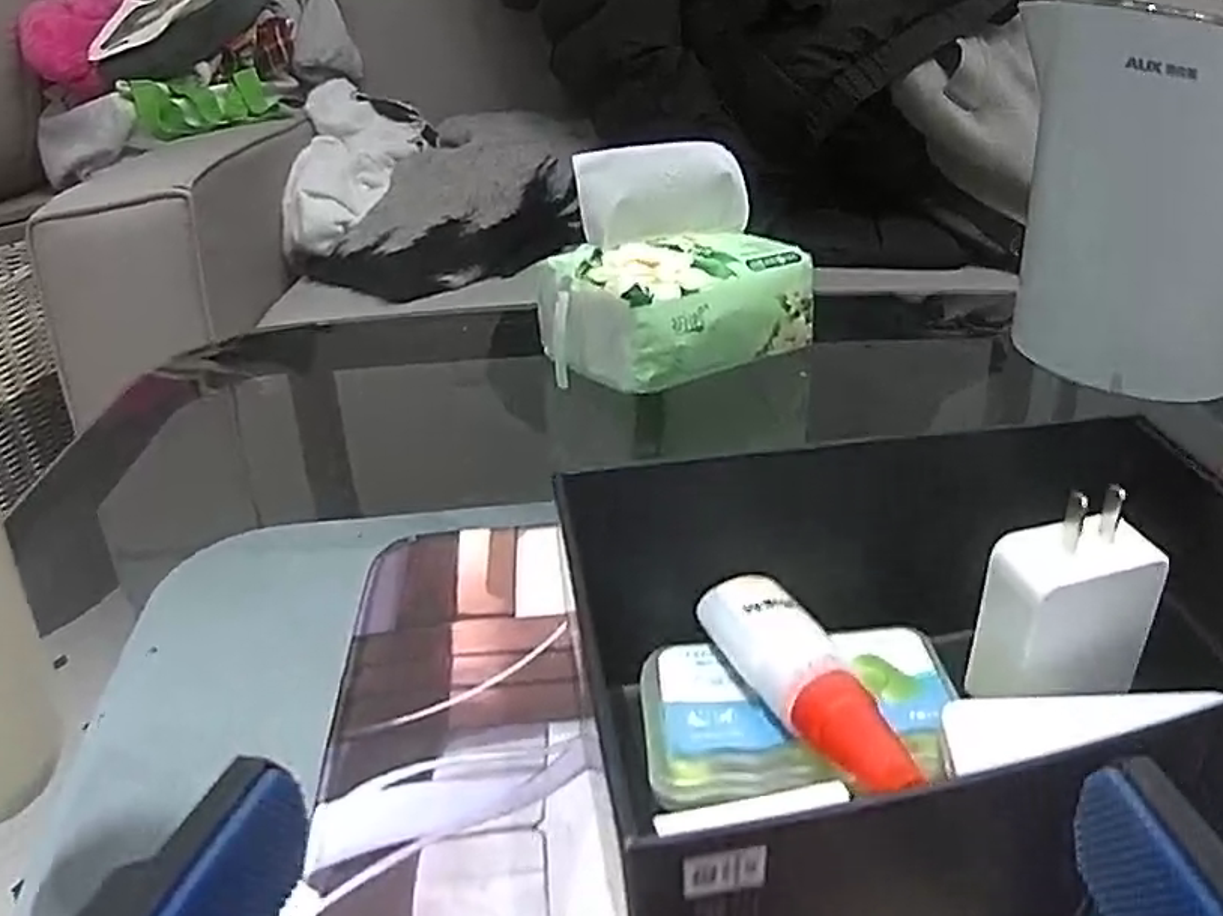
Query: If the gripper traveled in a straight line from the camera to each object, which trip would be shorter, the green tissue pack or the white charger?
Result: The white charger
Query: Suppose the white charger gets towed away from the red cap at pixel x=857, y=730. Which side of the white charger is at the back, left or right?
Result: Left
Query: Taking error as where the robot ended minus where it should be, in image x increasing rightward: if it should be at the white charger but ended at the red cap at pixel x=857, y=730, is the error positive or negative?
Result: Negative
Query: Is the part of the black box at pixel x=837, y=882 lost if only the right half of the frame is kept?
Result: No
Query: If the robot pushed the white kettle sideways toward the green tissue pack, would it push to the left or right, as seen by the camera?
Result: Left
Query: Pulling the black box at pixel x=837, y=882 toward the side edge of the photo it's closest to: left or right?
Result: Right
